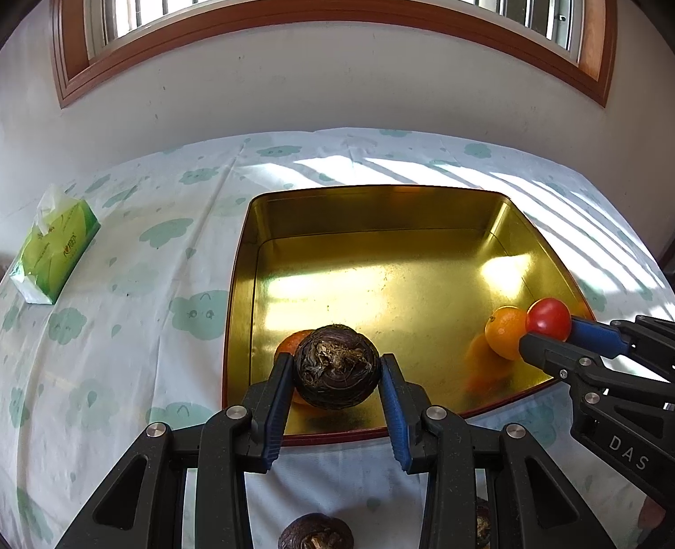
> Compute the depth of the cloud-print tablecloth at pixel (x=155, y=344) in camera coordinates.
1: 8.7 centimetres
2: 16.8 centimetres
2
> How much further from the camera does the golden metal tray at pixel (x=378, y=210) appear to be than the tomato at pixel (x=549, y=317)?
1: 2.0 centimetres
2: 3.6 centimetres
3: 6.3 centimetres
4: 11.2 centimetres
4
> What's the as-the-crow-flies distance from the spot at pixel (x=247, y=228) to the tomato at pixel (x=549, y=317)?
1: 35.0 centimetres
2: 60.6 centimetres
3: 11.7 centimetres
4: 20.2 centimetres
4
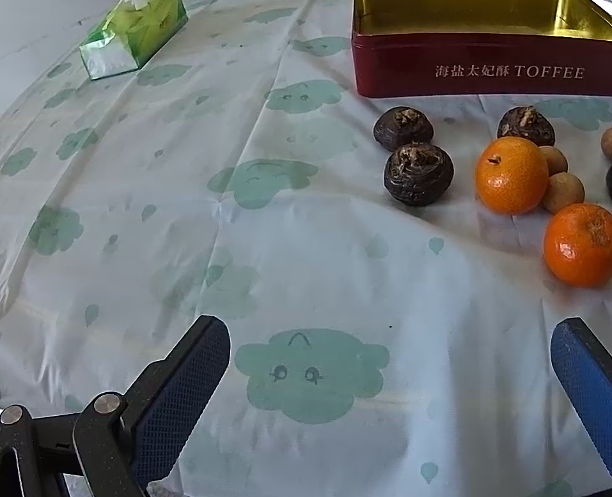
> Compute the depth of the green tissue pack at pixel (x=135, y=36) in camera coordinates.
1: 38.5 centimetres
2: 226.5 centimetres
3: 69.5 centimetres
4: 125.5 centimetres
1
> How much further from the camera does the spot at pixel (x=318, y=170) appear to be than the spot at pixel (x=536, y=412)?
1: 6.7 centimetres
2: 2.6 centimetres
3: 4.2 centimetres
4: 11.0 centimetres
4
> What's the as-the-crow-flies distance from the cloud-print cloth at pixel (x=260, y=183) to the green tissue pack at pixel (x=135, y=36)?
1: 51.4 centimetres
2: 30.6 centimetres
2
